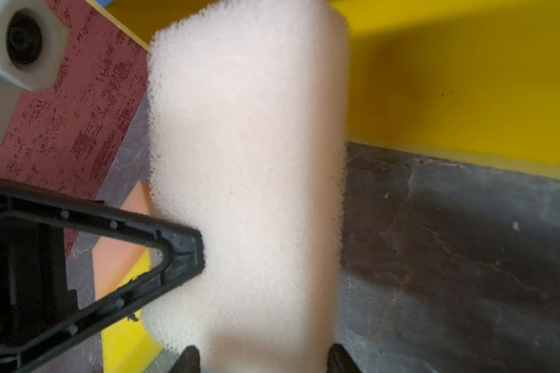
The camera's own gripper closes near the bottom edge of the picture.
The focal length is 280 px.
what correction lines the end effector up with the cream rectangular foam sponge at (248, 87)? horizontal and vertical
[mm] Reply in plain English.
The in-plane displacement between the gripper axis and the cream rectangular foam sponge at (248, 87) amounts to 2 mm to the left and 77 mm up.
Estimate how much forward motion is left before the fingertips come level with the cream rectangular foam sponge at (248, 87). [mm] Reply in plain English.
The forward offset of the cream rectangular foam sponge at (248, 87) from the gripper's fingertips along the gripper's axis is 39 mm.
